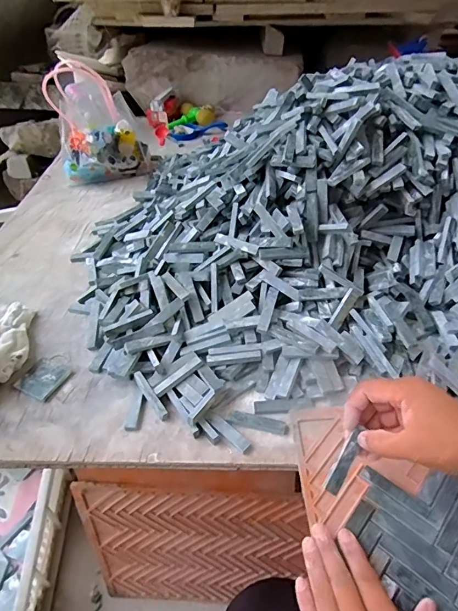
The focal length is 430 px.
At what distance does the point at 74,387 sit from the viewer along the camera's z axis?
1.613 ft

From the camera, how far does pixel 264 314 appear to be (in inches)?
19.79

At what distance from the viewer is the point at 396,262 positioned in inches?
21.56

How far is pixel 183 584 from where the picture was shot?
0.70 metres

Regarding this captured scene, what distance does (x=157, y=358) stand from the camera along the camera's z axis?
1.643 ft

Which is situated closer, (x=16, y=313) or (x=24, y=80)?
(x=16, y=313)

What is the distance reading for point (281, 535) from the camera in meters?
0.61

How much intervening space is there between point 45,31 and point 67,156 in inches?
23.98

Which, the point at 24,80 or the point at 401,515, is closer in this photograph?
the point at 401,515

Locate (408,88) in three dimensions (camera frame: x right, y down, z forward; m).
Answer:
(0.245, -0.296, 0.585)

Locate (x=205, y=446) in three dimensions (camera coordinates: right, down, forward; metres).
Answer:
(-0.024, 0.145, 0.439)

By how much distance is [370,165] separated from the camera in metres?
0.54

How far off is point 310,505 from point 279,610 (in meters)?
0.10

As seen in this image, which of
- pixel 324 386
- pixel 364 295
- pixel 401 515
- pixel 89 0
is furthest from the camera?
pixel 89 0

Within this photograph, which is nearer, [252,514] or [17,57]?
[252,514]

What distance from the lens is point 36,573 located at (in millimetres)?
672

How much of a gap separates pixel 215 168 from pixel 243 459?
0.42m

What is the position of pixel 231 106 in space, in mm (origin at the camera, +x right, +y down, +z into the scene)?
(6, -487, 1052)

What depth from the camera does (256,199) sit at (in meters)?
0.57

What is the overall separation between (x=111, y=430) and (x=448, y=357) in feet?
1.24

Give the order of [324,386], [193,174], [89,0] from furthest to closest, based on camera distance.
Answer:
1. [89,0]
2. [193,174]
3. [324,386]

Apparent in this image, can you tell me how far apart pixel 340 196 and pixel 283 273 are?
5.20 inches

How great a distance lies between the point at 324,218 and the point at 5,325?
1.387 feet
